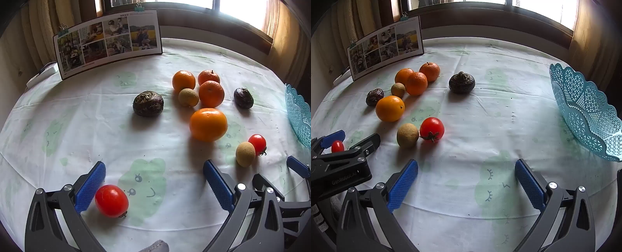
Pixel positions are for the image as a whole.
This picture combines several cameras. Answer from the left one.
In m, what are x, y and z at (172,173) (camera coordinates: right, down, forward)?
(0.018, 0.043, 0.109)

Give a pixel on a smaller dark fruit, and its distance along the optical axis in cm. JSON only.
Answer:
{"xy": [244, 97], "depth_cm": 15.2}

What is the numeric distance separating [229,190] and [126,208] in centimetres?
8.0

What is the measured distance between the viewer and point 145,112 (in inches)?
5.58

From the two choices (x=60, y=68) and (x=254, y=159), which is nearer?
(x=254, y=159)

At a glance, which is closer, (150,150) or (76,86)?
(150,150)

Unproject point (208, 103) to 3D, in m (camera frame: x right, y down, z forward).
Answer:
(0.076, -0.034, 0.151)

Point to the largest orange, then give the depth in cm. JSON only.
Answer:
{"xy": [208, 124], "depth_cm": 10.8}

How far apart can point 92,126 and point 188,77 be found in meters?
0.15

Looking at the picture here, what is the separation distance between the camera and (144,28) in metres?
0.23

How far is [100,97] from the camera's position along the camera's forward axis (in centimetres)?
18.0

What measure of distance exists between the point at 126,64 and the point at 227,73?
250 mm

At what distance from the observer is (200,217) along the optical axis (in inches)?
3.20

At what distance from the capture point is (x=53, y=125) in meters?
0.15

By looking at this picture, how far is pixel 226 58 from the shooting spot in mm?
299

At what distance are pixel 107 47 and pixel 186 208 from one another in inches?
13.83

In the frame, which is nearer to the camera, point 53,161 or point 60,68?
point 53,161

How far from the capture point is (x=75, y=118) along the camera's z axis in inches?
6.08

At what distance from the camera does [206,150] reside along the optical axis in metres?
0.12
